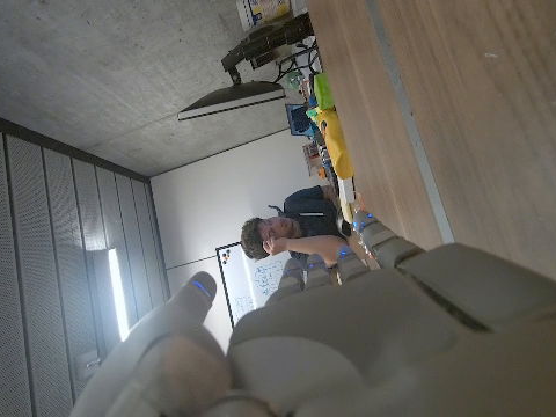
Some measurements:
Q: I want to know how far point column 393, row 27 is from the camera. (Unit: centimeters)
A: Close to 24.0 cm.
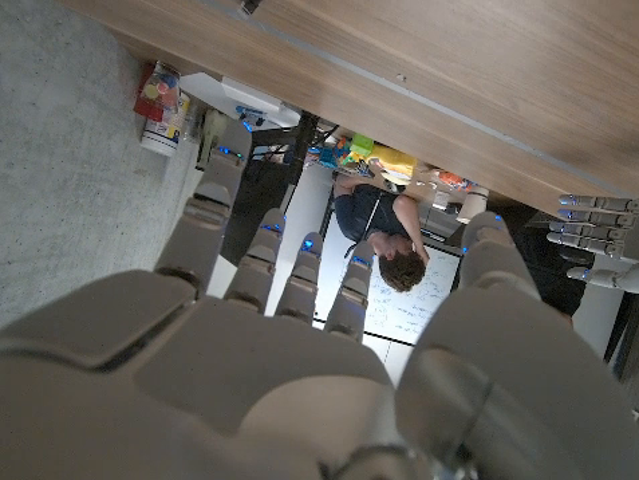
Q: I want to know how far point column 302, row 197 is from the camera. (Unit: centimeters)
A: Close to 241.3 cm.
